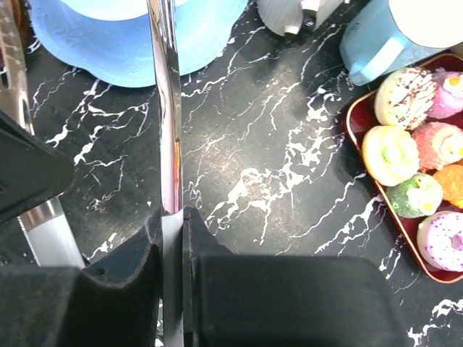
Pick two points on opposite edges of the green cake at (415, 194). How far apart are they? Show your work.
Actual span ≈ 4.3 cm
Edges: (408, 180), (425, 215)
Span in pixels = √((425 - 408)² + (215 - 180)²) = 39 px
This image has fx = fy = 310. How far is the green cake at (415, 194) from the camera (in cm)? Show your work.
Depth = focal length × actual span / span in pixels = 310 × 4.3 / 39 = 34.2 cm
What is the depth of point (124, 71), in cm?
35.8
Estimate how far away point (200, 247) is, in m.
0.093
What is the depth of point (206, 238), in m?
0.101
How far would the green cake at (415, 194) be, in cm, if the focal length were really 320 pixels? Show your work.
Depth = focal length × actual span / span in pixels = 320 × 4.3 / 39 = 35.3 cm
